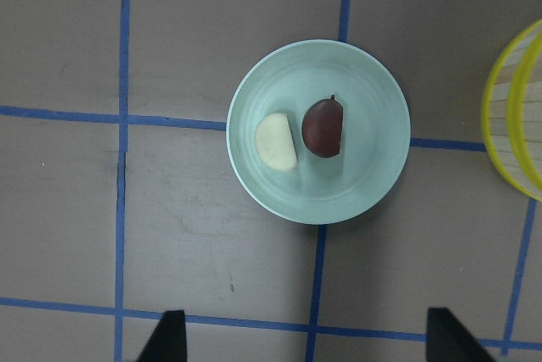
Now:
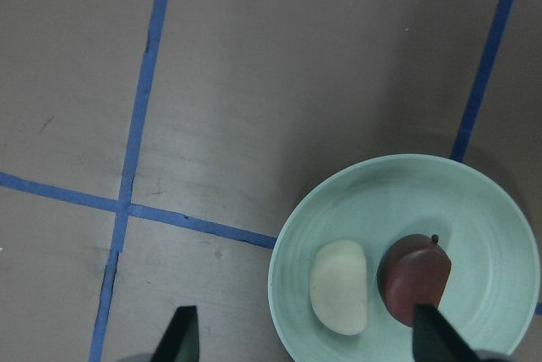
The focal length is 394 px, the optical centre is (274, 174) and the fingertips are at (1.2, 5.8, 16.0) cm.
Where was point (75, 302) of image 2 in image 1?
[100, 194]
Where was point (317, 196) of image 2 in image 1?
[250, 83]
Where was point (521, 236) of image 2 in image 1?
[391, 87]
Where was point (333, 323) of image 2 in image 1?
[273, 163]
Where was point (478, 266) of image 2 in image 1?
[371, 118]
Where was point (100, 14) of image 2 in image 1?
out of view
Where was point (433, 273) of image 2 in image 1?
[332, 116]
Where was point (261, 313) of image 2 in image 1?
[230, 179]
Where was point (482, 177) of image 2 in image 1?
[356, 49]
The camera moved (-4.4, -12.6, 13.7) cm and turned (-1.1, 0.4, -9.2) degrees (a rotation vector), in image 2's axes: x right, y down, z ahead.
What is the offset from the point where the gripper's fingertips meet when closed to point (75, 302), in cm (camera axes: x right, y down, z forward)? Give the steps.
Match in image 1: (100, 194)
Lens distortion: small
Corrected for the turn = (100, 194) rotated by (1.1, -0.4, 9.2) degrees = (96, 158)
Parallax in y = 158 − 302 = -144 px
Pixels from centre = 158 − 174 = -16 px
Depth = (focal length × move down − pixels from centre × move ahead) ÷ parallax = (394 × (-12.6) − (-16) × 13.7) ÷ (-144) = (-4964.4 − (-219.2)) ÷ (-144) = -4745.2 ÷ (-144) = 33.0 cm
Right of the camera = (x − centre x) × depth ÷ focal length = (75 − 274) × 33.0 ÷ 394 = -16.7 cm
Down from the camera = (y − centre y) × depth ÷ focal length = (302 − 174) × 33.0 ÷ 394 = 10.7 cm
Offset = (right, down, depth) − fingertips = (-16.7, 10.7, 33.0) − (1.2, 5.8, 16.0) = (-17.9, 4.9, 17.0) cm
Between the fingers? no
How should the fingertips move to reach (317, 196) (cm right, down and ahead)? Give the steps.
Match in image 1: (250, 83)
Lens distortion: small
Corrected for the turn = (250, 83) rotated by (1.1, -0.4, 9.2) degrees = (263, 72)
Parallax in y = 72 − 196 = -124 px
Pixels from centre = 72 − 174 = -102 px
Depth = (focal length × move down − pixels from centre × move ahead) ÷ parallax = (394 × (-12.6) − (-102) × 13.7) ÷ (-124) = (-4964.4 − (-1397.4)) ÷ (-124) = -3567 ÷ (-124) = 28.8 cm
Right of the camera = (x − centre x) × depth ÷ focal length = (317 − 274) × 28.8 ÷ 394 = 3.1 cm
Down from the camera = (y − centre y) × depth ÷ focal length = (196 − 174) × 28.8 ÷ 394 = 1.6 cm
Offset = (right, down, depth) − fingertips = (3.1, 1.6, 28.8) − (1.2, 5.8, 16.0) = (1.9, -4.2, 12.8) cm
Between the fingers? no
